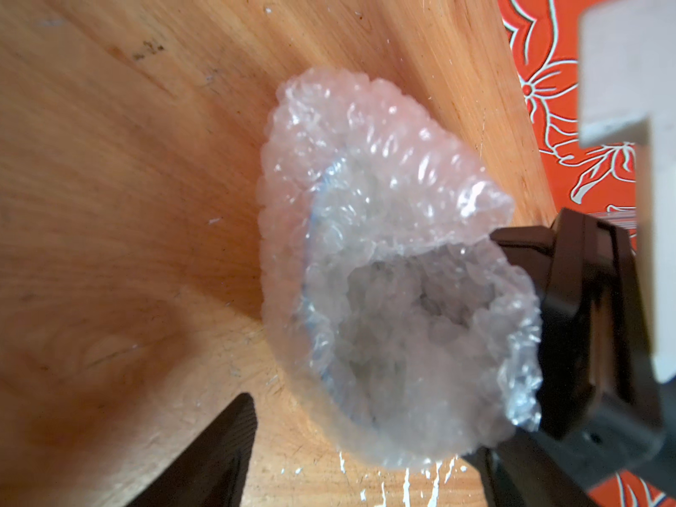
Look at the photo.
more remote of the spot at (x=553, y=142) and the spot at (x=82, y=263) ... The spot at (x=553, y=142)
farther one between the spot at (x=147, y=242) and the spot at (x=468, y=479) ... The spot at (x=468, y=479)
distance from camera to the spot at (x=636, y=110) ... 65 mm
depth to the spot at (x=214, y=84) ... 118 mm
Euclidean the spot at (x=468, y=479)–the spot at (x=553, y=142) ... 651 mm
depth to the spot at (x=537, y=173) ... 583 mm
